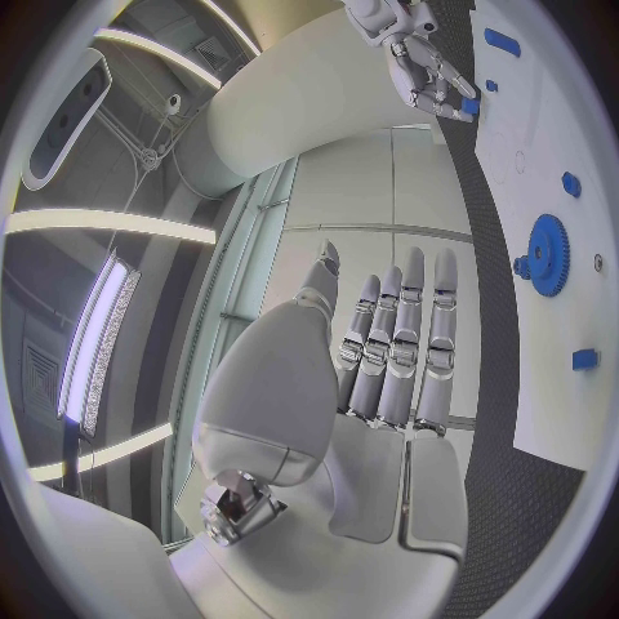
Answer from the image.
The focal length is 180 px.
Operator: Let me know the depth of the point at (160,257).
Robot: Maybe 136.8 centimeters.
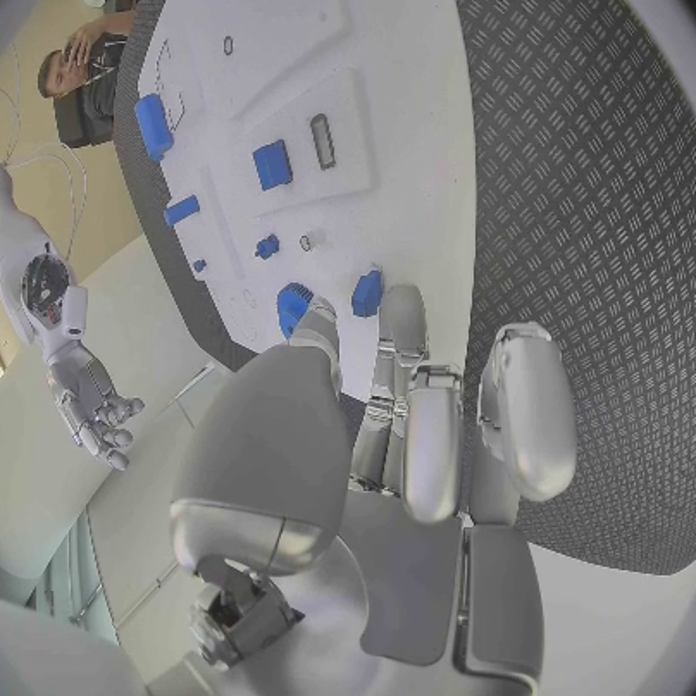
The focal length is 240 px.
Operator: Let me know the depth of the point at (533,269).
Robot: Maybe 9.2 centimeters.
